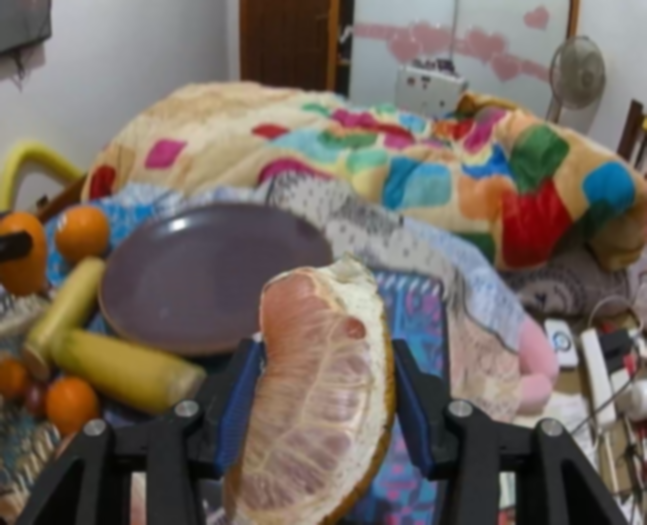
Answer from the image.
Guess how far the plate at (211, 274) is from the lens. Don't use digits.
Twenty-five centimetres

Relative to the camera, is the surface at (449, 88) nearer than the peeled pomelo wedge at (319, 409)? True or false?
False

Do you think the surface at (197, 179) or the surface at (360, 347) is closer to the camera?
The surface at (360, 347)

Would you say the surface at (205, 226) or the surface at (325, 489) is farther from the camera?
The surface at (205, 226)

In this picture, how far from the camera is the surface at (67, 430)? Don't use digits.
Twelve centimetres

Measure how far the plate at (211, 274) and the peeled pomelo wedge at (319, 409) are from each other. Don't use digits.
Nineteen centimetres

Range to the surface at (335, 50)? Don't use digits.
One hundred sixty-nine centimetres

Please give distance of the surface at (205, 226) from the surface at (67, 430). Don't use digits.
Twenty-three centimetres

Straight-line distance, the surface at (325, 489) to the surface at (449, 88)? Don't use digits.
One hundred seventy-four centimetres

